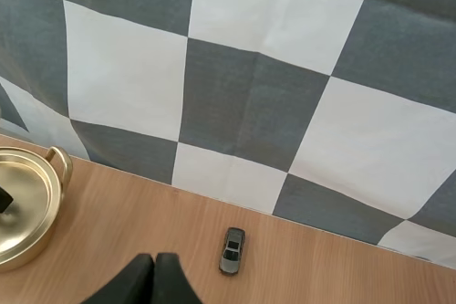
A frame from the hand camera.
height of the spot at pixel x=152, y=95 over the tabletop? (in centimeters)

The spot at pixel x=152, y=95 is 13.9cm above the tabletop.

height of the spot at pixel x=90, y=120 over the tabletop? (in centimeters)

The spot at pixel x=90, y=120 is 7.7cm above the tabletop.

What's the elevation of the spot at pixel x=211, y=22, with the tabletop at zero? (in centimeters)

The spot at pixel x=211, y=22 is 24.9cm above the tabletop.

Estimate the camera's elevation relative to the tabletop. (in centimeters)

The lens's height over the tabletop is 45.8cm.

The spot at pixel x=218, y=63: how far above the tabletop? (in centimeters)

Relative to the tabletop, the height of the spot at pixel x=218, y=63 is 20.6cm.

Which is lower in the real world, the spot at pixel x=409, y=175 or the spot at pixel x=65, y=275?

The one that's lower is the spot at pixel x=65, y=275.

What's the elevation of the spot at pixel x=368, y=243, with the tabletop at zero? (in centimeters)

Relative to the tabletop, the height of the spot at pixel x=368, y=243 is 0.0cm.

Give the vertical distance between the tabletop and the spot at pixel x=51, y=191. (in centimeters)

Relative to the tabletop, the height of the spot at pixel x=51, y=191 is 7.0cm.

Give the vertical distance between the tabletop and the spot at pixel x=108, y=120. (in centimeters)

The spot at pixel x=108, y=120 is 8.3cm above the tabletop.

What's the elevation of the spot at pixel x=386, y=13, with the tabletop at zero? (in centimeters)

The spot at pixel x=386, y=13 is 30.2cm above the tabletop.

